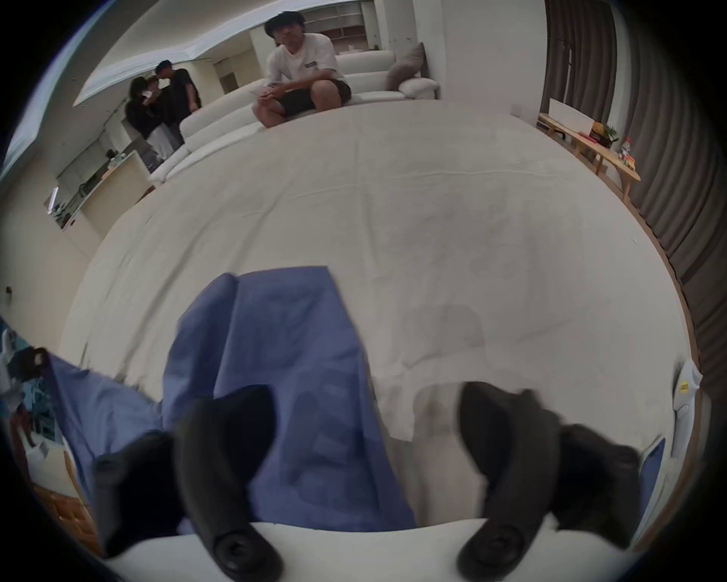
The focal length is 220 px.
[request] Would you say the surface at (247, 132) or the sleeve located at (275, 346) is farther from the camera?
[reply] surface at (247, 132)
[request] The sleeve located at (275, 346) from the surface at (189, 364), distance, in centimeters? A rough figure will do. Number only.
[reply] 8
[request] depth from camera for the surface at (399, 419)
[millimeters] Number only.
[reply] 111
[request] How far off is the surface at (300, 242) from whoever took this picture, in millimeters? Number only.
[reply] 196
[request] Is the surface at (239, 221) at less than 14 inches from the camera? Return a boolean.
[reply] True
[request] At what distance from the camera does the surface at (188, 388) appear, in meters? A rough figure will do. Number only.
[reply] 0.15
